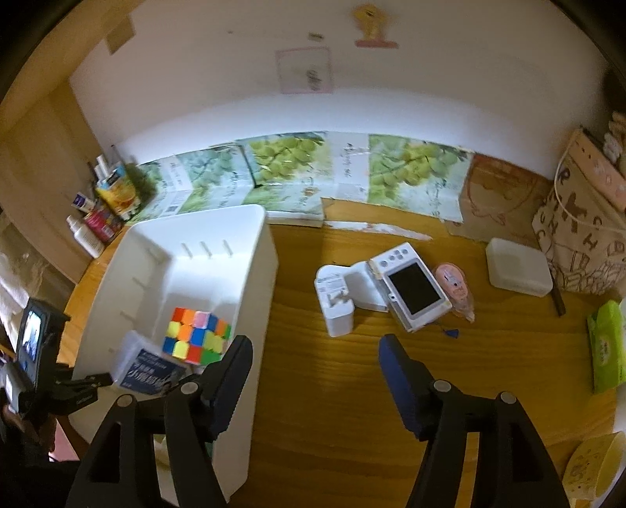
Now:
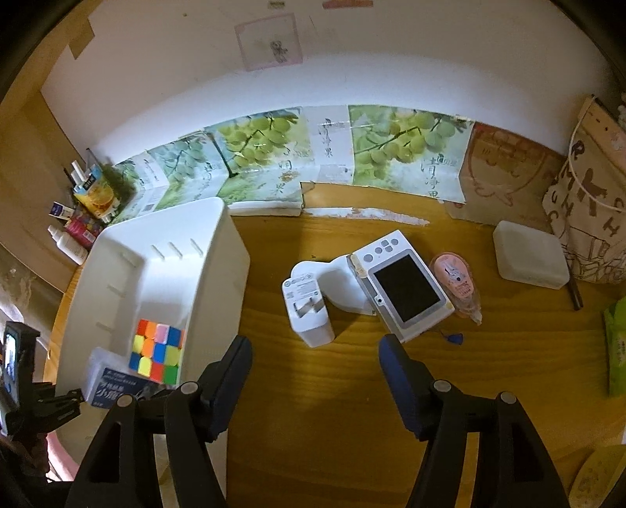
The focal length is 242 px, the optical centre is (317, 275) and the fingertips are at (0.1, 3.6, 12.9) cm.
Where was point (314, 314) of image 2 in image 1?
[343, 305]
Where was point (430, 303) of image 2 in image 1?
[433, 300]
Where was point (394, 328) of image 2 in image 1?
[404, 319]
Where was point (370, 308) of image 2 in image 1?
[384, 305]
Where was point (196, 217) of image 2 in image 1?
[233, 220]
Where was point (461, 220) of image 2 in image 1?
[459, 237]
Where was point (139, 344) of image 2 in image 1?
[174, 329]
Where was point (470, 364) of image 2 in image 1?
[465, 355]
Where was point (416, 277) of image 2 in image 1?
[422, 280]
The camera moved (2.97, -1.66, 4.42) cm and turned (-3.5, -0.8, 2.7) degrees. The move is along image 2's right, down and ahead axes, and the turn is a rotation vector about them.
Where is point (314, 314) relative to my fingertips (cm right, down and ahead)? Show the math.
Same point in image 1: (343, 305)
Lens distortion: small
Without the rotation = (343, 305) rotated by (3.5, 0.8, -2.7) degrees = (347, 289)
Shift in x = 347 − 314 = 33 px
Pixels from centre = 347 − 317 = 30 px
Depth = (focal length × move right − pixels from centre × move ahead) ÷ shift = (242 × 2.97 − 30 × 4.42) ÷ 33 = (718.74 − 132.6) ÷ 33 = 586.14 ÷ 33 = 17.8 cm
Right of the camera = (x − centre x) × depth ÷ focal length = (314 − 317) × 17.8 ÷ 242 = -0.2 cm
Down from the camera = (y − centre y) × depth ÷ focal length = (314 − 275) × 17.8 ÷ 242 = 2.9 cm
From the fingertips = (right, down, depth) − fingertips = (-0.2, 2.9, 17.8) − (0.1, 3.6, 12.9) = (-0.3, -0.7, 4.9) cm
Between the fingers? no
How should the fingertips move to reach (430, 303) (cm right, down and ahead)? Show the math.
Same point in image 1: (433, 300)
Lens distortion: small
Without the rotation = (433, 300) rotated by (3.5, 0.8, -2.7) degrees = (437, 280)
Shift in y = 280 − 303 = -23 px
Pixels from centre = 280 − 275 = 5 px
Depth = (focal length × move down − pixels from centre × move ahead) ÷ shift = (242 × (-1.66) − 5 × 4.42) ÷ (-23) = (-401.72 − 22.1) ÷ (-23) = -423.82 ÷ (-23) = 18.4 cm
Right of the camera ≈ 9.4 cm
Down from the camera ≈ 2.3 cm
From the fingertips = (right, down, depth) − fingertips = (9.4, 2.3, 18.4) − (0.1, 3.6, 12.9) = (9.3, -1.3, 5.5) cm
Between the fingers? no
